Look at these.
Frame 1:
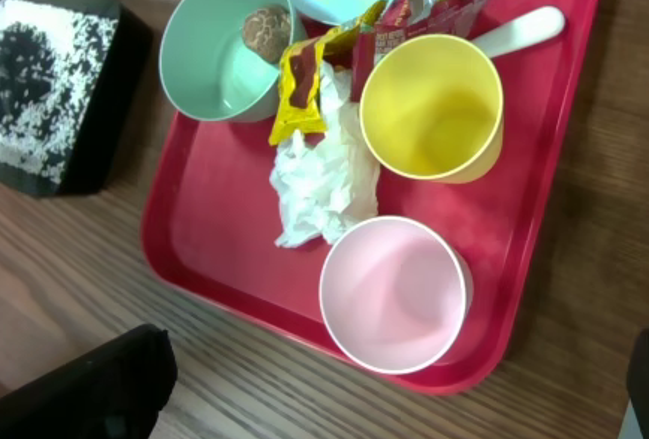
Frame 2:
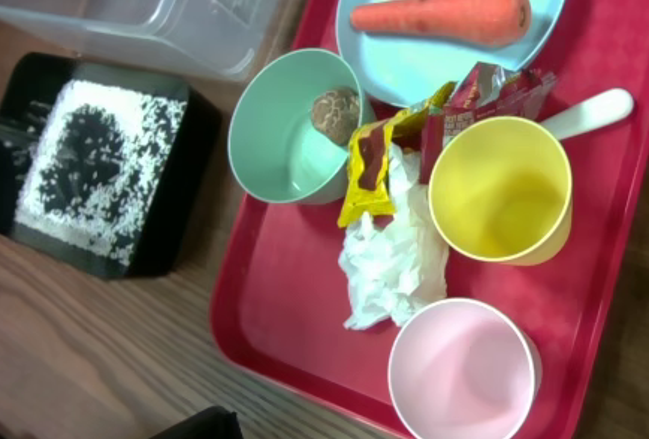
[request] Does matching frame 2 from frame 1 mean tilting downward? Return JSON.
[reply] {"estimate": "no"}
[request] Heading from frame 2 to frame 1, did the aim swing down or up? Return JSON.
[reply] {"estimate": "down"}
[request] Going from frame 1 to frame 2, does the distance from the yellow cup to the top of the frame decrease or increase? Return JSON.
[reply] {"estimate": "increase"}
